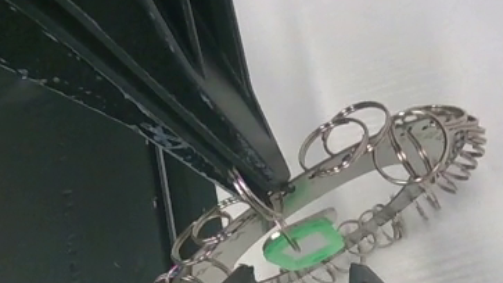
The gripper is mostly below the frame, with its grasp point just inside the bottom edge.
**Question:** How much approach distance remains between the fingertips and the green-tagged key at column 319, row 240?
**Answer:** 1.8 centimetres

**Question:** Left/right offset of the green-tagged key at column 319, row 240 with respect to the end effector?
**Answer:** 0.5 centimetres to the right

